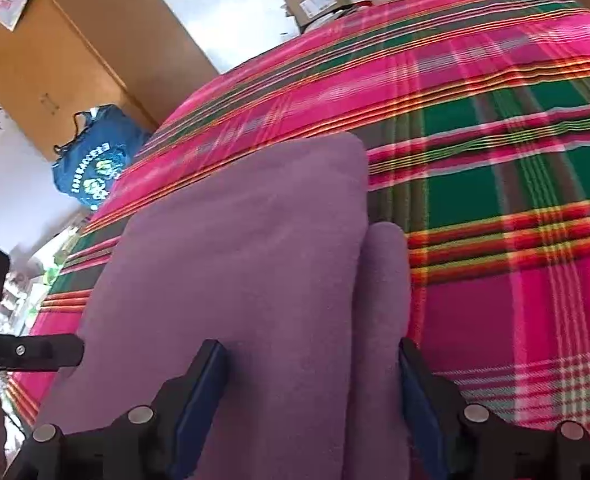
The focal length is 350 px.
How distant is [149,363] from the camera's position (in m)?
0.134

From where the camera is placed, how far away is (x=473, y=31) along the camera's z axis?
26.8cm

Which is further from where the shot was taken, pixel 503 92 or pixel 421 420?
pixel 503 92

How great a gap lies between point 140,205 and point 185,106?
35.6cm

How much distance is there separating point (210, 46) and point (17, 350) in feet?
5.494

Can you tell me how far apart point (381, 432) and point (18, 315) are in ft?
4.620

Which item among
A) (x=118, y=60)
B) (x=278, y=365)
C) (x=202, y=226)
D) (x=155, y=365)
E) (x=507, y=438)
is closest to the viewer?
(x=507, y=438)

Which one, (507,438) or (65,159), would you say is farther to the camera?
(65,159)

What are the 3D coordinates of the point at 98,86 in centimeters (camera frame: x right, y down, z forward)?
(-74.7, -58.8, 107.0)

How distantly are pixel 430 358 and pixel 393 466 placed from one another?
0.147 ft

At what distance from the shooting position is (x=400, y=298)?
11.6 centimetres

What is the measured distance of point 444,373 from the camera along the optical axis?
10.8cm

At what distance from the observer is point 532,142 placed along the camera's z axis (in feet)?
0.492

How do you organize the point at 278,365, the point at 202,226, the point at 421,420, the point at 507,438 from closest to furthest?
the point at 507,438, the point at 421,420, the point at 278,365, the point at 202,226

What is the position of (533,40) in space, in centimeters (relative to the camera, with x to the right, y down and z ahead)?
(20.3, -17.6, 20.9)

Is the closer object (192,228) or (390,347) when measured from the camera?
(390,347)

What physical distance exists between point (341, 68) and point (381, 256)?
0.303m

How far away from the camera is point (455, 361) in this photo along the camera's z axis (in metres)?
0.109

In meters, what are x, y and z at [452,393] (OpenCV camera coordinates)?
(0.041, 0.040, 0.078)

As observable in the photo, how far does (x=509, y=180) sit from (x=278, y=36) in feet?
4.933

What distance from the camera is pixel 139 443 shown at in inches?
2.46

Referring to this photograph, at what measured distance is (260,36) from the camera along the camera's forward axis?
1369 millimetres

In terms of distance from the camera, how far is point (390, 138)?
0.216 m
